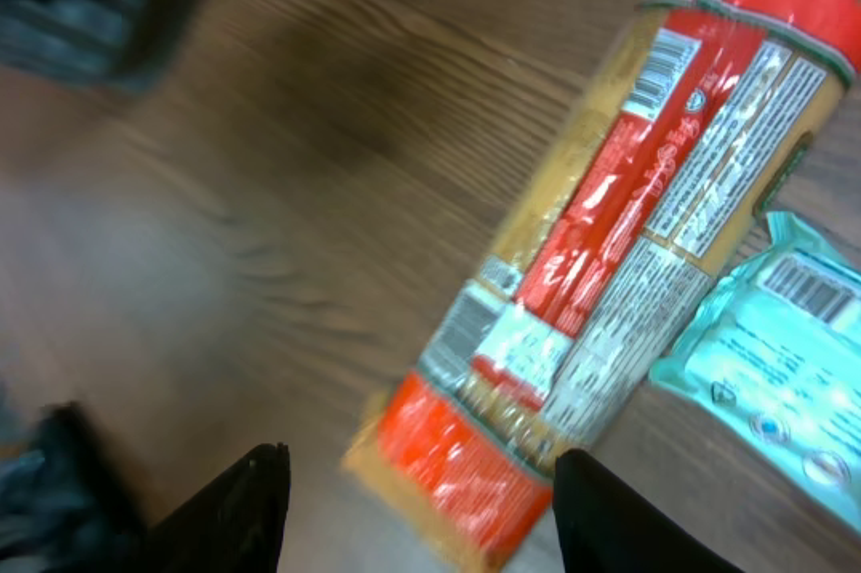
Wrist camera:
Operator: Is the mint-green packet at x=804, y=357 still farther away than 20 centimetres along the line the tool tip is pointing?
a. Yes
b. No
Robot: b
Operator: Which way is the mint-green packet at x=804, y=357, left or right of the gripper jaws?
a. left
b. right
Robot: b
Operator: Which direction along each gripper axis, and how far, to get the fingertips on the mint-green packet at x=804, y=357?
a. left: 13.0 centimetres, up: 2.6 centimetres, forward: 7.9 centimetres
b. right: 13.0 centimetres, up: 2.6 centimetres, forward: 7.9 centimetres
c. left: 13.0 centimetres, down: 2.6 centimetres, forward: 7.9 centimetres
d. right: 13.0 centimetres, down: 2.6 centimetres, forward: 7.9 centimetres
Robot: d
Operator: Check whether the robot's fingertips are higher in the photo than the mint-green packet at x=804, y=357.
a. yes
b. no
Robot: b
